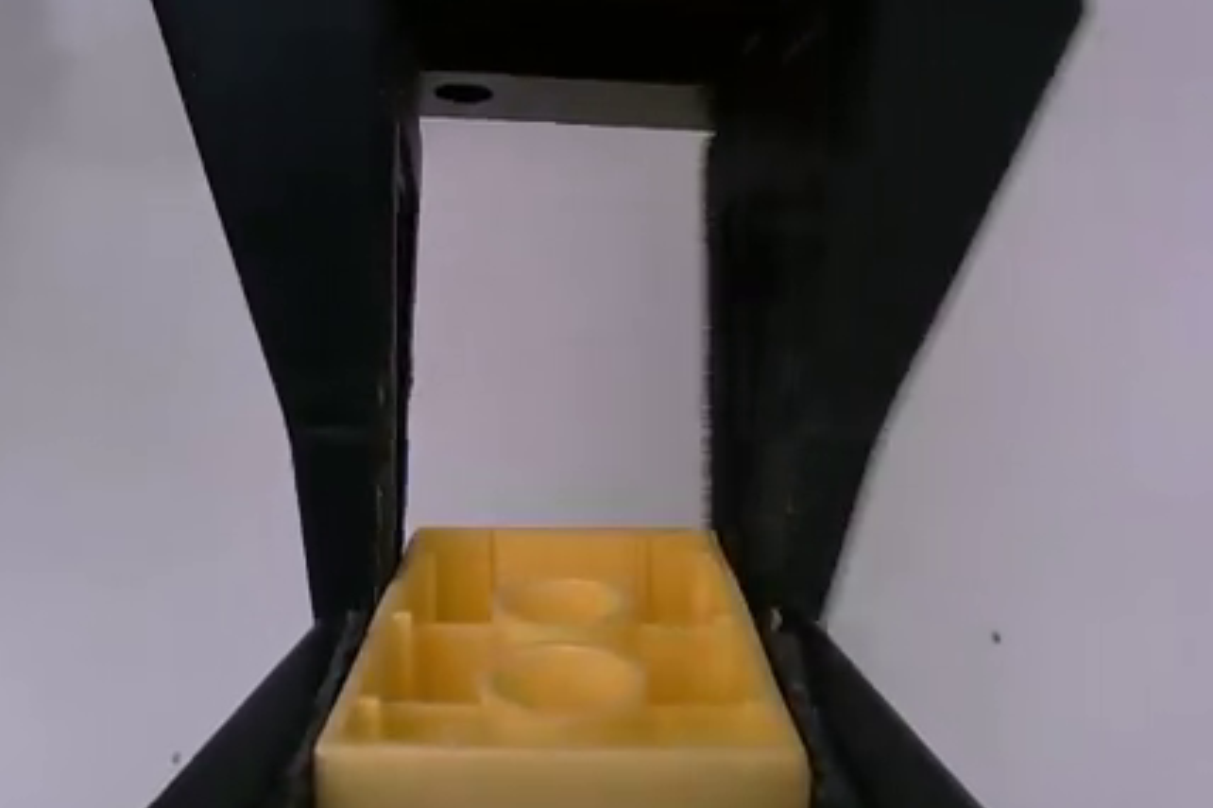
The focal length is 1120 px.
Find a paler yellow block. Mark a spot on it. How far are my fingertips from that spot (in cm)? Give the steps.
Where the fingertips would meet: pixel (566, 678), depth ~ 9.5 cm
Paler yellow block: pixel (559, 732), depth ~ 7.8 cm
Forward = object depth - fingertip depth = 7.8 - 9.5 = -1.7 cm
Right of the fingertips ~ -0.1 cm
Down from the fingertips ~ -0.2 cm
Straight-line distance = sqrt(forward**2 + right**2 + down**2) = sqrt((-1.7)**2 + (-0.1)**2 + (-0.2)**2) = 1.7 cm
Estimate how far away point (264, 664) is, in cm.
28.7
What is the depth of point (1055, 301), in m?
0.309
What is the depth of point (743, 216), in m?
0.127
